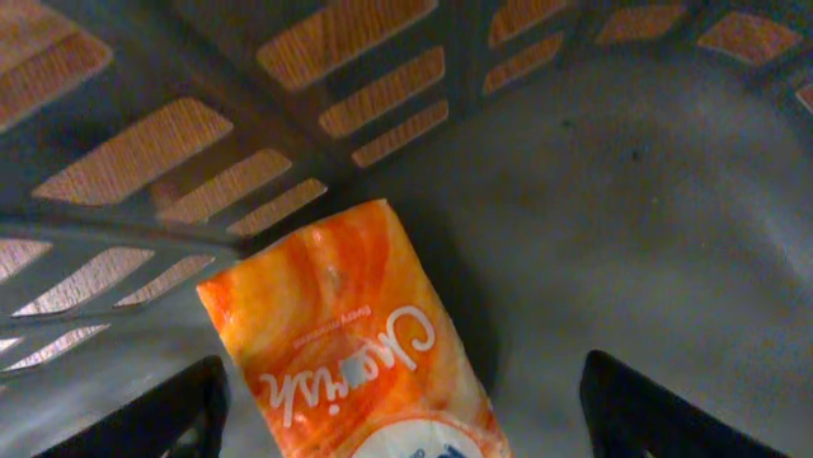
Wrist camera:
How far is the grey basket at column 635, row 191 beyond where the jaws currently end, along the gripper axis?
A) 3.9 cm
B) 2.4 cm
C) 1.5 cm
A
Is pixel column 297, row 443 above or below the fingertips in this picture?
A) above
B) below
B
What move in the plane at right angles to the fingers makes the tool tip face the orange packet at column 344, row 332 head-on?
1.3 cm to the left, then 1.4 cm up
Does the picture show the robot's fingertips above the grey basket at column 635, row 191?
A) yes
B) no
B
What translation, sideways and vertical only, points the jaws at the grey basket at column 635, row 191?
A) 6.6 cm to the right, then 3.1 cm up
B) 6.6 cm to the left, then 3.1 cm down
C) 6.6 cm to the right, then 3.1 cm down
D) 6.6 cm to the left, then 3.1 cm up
A
